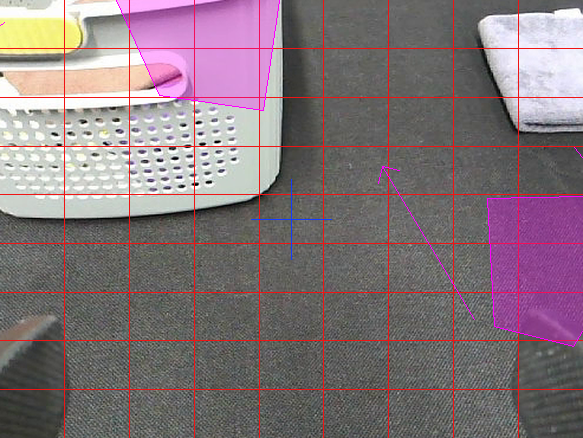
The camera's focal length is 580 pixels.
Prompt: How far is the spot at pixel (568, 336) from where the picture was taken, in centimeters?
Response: 9.8

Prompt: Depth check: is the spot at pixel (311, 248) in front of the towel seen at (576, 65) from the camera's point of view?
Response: yes

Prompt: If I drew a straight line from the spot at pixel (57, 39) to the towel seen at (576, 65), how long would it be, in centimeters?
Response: 43.4

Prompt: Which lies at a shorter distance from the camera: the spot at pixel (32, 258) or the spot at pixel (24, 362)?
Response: spot at pixel (24, 362)

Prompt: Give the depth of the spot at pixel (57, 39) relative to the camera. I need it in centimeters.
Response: 29.5

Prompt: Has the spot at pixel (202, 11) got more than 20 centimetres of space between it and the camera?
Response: yes

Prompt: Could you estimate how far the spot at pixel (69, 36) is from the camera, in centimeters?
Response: 29.4

